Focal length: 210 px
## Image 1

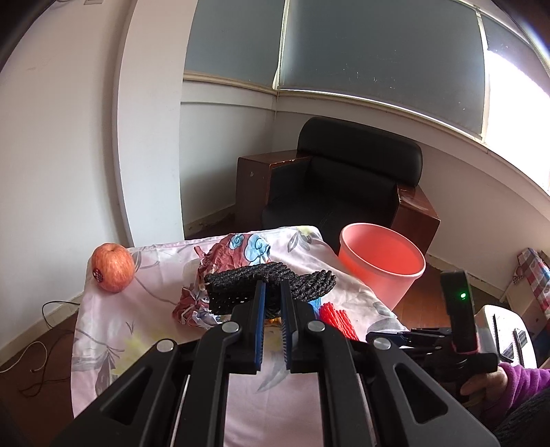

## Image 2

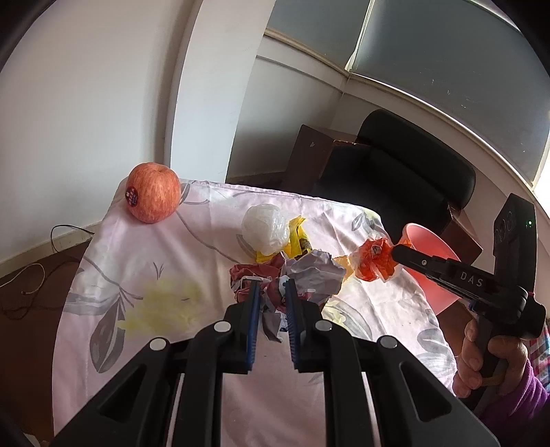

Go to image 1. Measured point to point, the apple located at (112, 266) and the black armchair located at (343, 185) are 116.6 centimetres apart.
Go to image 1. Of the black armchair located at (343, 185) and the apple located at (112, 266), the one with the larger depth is the black armchair.
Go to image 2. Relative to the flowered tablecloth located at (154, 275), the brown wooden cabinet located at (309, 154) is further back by 66.7 centimetres.
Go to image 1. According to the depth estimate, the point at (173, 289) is 31.6 centimetres from the camera.
